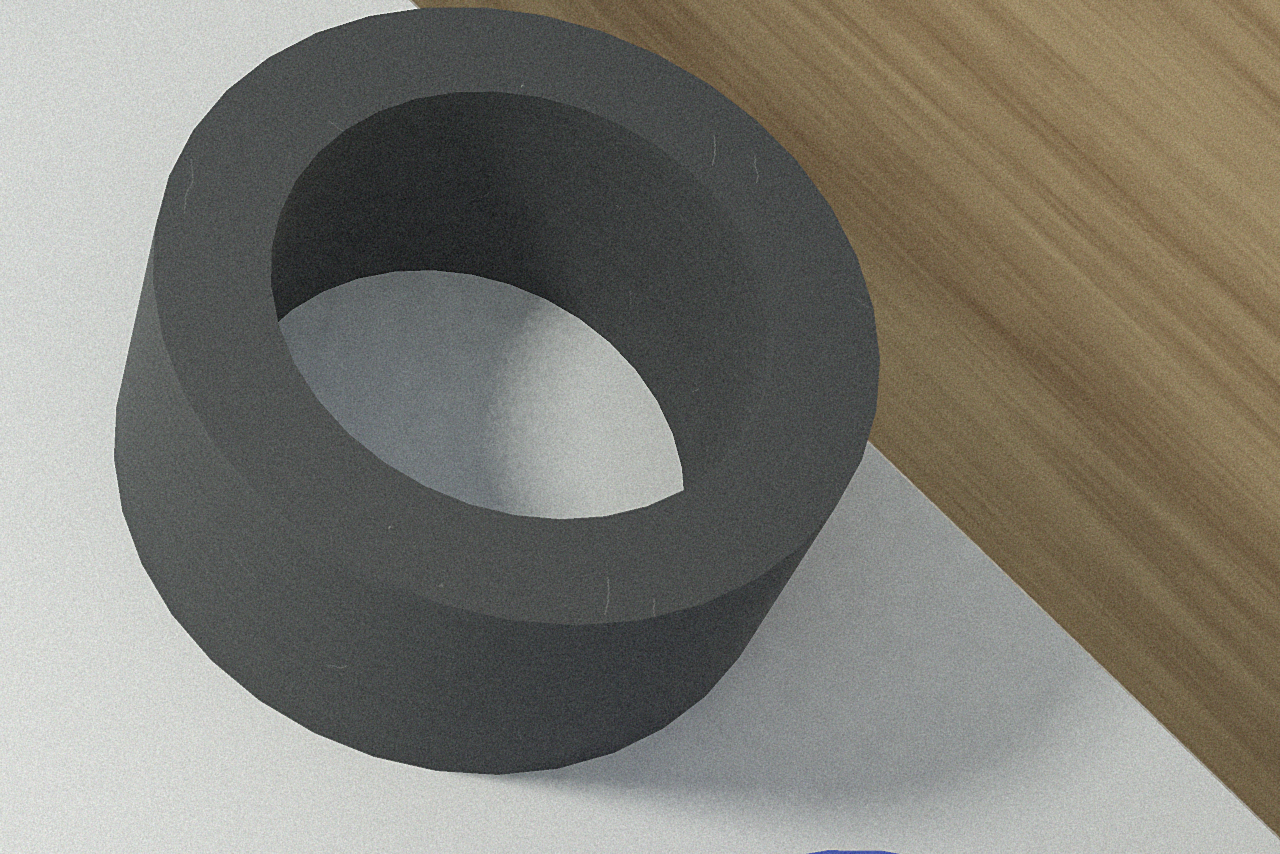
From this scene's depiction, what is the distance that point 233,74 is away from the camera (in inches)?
18.82

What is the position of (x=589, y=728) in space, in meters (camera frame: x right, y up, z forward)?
(-0.007, -0.045, 0.414)

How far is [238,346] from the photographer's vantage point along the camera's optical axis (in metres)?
0.391

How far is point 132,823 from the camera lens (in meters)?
0.400

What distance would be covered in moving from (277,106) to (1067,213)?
1.654ft

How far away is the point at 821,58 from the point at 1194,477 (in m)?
0.184

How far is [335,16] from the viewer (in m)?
0.491

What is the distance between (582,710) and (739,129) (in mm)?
97

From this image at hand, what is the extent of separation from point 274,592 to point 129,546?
41 mm

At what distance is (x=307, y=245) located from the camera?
1.440 feet

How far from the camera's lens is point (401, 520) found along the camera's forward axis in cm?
38.3

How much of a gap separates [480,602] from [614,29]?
0.634 metres

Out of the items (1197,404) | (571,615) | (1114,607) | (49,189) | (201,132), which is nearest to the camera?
(571,615)

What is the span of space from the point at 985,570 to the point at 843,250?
0.067m

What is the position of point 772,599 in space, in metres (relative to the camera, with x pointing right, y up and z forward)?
(0.020, -0.026, 0.420)

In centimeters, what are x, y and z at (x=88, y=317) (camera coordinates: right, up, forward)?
(-8.8, 1.7, 44.4)

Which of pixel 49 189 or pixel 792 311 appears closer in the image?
pixel 792 311

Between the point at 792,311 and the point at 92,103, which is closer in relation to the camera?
the point at 792,311

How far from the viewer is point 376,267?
461 mm

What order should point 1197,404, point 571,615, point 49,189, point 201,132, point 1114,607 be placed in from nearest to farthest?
point 571,615, point 201,132, point 49,189, point 1197,404, point 1114,607

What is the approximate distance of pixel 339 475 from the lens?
384mm

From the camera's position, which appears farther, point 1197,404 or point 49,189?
point 1197,404

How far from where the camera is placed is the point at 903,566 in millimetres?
461
